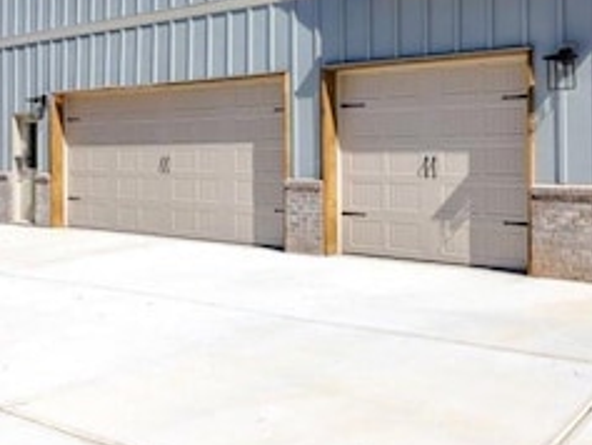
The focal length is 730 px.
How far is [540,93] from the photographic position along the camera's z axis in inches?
326

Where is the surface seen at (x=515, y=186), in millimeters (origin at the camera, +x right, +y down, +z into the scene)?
(2574, -454, 8671)

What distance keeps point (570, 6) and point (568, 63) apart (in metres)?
0.64

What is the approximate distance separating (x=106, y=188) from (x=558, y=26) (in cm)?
831

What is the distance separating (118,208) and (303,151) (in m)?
4.28

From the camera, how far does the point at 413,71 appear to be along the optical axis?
9380 millimetres

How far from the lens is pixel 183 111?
39.6ft

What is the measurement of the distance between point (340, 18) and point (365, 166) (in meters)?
2.02

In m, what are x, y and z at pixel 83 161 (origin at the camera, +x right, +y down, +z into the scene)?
(-3.99, -1.18, 13.57)

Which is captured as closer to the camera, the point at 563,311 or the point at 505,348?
the point at 505,348

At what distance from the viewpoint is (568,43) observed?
805 centimetres

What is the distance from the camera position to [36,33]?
547 inches

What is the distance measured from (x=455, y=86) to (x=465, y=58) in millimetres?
413

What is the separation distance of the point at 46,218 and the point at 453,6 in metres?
8.92

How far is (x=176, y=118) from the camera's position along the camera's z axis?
1219 centimetres

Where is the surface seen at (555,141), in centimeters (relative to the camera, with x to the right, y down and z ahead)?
(291, -94, 826)

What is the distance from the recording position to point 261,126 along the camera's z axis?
11052 mm

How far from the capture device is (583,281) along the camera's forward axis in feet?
26.7

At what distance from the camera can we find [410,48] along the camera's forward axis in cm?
919
